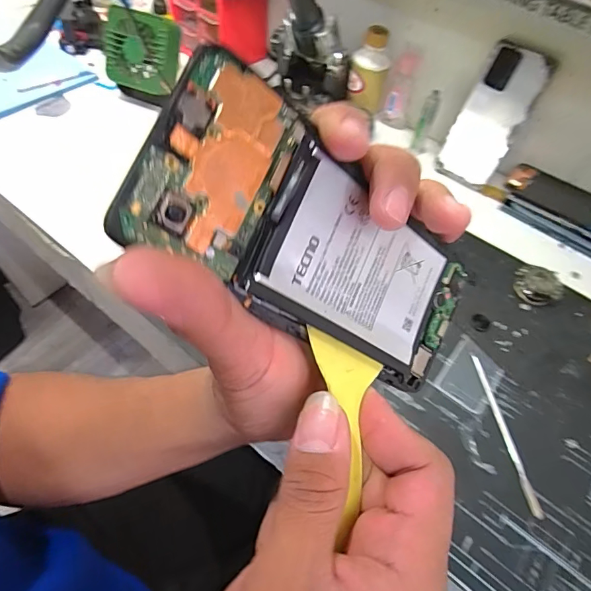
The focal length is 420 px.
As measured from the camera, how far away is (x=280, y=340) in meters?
0.16

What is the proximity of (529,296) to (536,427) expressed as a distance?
0.14 meters

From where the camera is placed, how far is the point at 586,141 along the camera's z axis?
20.40 inches

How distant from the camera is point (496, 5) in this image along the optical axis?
1.557 feet

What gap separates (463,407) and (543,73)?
382 mm

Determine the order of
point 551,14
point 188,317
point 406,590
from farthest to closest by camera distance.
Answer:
point 551,14 > point 406,590 > point 188,317

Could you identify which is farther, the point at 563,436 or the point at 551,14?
the point at 551,14

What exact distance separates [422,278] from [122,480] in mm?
221

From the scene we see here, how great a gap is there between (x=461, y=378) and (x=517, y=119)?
320 mm

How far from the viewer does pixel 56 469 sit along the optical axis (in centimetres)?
26.8

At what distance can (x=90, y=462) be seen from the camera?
259 mm

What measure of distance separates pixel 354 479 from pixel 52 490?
0.719ft

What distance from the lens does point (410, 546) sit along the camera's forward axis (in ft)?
0.48

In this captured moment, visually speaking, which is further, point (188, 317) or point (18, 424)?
point (18, 424)

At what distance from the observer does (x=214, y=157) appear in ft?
0.45

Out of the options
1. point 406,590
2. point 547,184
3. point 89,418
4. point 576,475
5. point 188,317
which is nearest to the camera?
point 188,317

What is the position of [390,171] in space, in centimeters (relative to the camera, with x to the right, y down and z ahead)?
(3.5, -4.6, 15.7)

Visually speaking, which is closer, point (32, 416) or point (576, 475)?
point (32, 416)

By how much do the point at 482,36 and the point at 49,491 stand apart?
0.63 m

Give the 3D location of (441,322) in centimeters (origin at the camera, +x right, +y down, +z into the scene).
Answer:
(7.3, 1.3, 21.0)

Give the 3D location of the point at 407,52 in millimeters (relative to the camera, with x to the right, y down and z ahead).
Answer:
(147, -319, 556)

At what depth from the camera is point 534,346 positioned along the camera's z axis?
16.89 inches

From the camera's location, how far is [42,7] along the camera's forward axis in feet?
1.09
